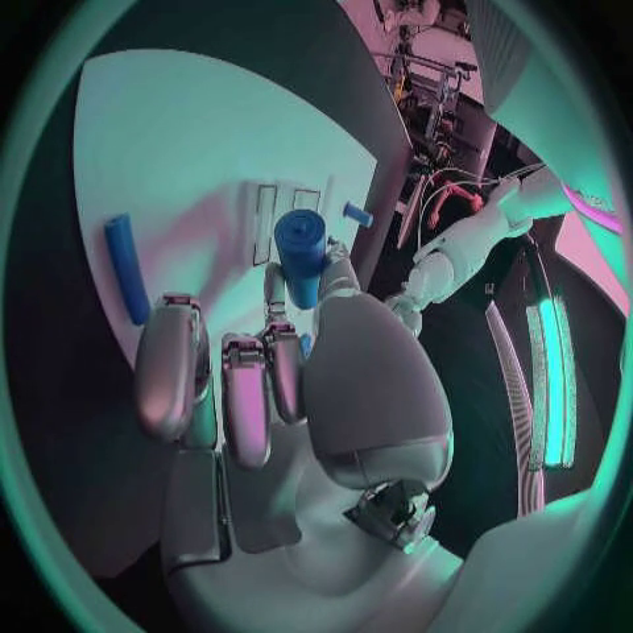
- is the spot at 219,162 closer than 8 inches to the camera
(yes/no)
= Yes
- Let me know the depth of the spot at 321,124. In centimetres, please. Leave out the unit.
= 14.2
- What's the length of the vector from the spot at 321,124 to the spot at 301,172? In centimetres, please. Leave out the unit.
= 4.8
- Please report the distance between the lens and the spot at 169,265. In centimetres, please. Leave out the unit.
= 9.2
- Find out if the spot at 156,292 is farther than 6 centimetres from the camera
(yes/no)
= Yes
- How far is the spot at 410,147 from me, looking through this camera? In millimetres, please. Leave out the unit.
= 456
